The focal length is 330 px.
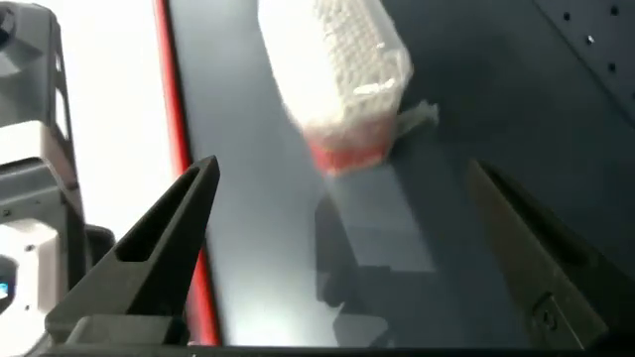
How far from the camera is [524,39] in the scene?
0.24 metres

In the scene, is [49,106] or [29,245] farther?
[49,106]

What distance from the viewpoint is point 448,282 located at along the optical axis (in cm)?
18.4

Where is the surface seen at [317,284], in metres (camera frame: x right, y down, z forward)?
(0.000, 0.063, 0.194)

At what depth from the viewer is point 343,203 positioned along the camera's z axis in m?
0.21

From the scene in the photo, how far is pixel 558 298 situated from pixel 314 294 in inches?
5.39

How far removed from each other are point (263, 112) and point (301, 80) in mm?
98

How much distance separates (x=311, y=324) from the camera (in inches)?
7.34

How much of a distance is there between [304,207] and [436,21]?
0.18 meters

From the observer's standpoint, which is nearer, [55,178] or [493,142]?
[493,142]

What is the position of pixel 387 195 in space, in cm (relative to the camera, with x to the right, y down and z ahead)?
(4.5, 1.1, 20.7)

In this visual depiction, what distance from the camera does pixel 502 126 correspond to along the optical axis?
0.701ft

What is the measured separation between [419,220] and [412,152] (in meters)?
0.05

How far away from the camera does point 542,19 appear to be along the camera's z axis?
0.790 ft

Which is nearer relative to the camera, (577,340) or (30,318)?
(577,340)

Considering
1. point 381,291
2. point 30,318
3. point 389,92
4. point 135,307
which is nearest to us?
point 135,307

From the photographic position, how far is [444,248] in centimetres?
19.1

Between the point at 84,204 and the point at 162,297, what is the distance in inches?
15.51

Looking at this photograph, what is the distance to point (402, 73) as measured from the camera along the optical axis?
0.462 ft

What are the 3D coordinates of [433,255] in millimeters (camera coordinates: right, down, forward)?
(68, 45, 190)

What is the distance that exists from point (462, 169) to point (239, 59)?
187 mm

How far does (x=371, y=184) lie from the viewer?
0.692 ft

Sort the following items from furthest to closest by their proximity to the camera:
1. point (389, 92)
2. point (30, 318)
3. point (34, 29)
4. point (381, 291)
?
point (34, 29) > point (30, 318) > point (381, 291) > point (389, 92)
